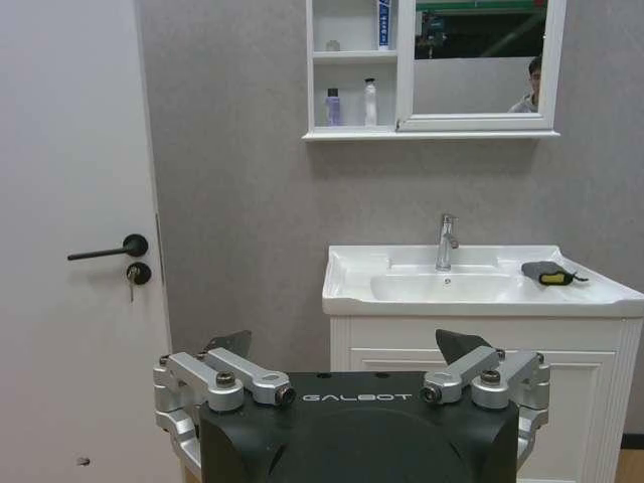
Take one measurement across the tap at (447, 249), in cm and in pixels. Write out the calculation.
Actual size ≈ 19.5 cm
Opposite edges: (445, 270), (451, 214)
Size in pixels = √((451 − 445)² + (270 − 214)²) = 56 px
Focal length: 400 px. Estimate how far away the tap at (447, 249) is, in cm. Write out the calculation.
Distance from the camera = focal length × actual size / size in pixels = 400 × 19.5 / 56 = 139.3 cm
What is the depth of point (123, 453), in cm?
99.1
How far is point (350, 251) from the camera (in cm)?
141.4
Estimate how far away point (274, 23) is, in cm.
129.1
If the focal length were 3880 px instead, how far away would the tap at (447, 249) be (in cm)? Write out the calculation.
Distance from the camera = focal length × actual size / size in pixels = 3880 × 19.5 / 56 = 1351.1 cm
